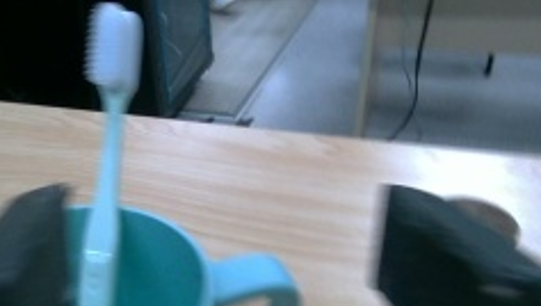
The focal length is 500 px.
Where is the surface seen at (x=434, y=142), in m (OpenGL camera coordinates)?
(0.490, 0.026, -1.629)

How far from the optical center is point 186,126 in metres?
0.422

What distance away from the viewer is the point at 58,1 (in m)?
1.205

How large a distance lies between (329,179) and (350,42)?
2088 millimetres

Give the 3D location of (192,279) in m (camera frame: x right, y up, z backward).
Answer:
(-0.025, -0.041, -0.157)

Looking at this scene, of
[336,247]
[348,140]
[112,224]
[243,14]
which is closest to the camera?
[112,224]

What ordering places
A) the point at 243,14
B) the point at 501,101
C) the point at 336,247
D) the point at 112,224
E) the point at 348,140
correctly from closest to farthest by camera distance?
the point at 112,224
the point at 336,247
the point at 348,140
the point at 501,101
the point at 243,14

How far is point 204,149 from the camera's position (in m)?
0.389

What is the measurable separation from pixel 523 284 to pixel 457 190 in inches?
11.53

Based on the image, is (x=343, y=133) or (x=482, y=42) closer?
(x=482, y=42)

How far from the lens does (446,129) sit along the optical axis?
5.547 ft

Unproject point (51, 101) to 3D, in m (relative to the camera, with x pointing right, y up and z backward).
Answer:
(-0.637, 0.152, -1.378)

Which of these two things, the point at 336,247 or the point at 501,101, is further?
the point at 501,101

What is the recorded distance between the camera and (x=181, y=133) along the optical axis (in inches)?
16.24

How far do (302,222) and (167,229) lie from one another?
0.163 meters

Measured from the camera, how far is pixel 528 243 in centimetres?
30.4

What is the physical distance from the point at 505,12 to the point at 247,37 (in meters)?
1.364

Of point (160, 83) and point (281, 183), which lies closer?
point (281, 183)

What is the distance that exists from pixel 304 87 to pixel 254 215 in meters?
1.686

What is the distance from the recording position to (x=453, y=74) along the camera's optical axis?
2027mm

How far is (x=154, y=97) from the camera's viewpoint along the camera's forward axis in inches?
60.45

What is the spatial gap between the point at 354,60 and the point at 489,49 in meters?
0.885

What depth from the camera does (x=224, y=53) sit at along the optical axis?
2.300 m
